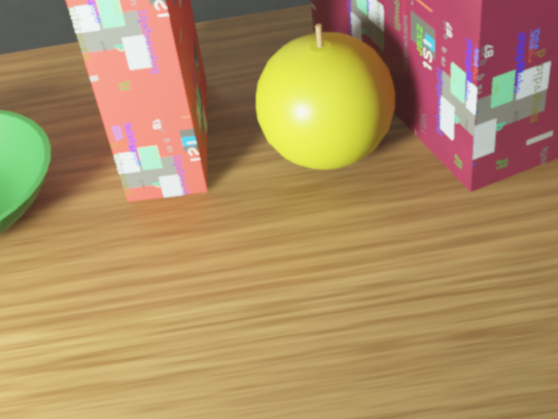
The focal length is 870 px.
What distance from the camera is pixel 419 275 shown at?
0.366 meters

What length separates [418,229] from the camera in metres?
0.379

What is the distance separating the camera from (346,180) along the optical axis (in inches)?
16.07

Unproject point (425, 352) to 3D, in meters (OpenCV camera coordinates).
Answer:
(0.068, 0.066, 0.401)

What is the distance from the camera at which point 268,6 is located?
1.757 metres

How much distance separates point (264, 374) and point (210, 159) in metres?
0.109

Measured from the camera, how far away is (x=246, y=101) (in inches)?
18.29

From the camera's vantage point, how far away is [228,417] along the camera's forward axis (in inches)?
16.43

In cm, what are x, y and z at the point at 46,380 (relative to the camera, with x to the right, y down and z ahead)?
(-10.3, 7.6, 38.4)

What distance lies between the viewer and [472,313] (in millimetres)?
387

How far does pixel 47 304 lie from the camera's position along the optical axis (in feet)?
1.213

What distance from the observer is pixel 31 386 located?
386 mm

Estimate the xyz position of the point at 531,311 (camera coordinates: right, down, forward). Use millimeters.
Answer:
(113, 46, 390)

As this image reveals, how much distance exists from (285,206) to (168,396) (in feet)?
0.340
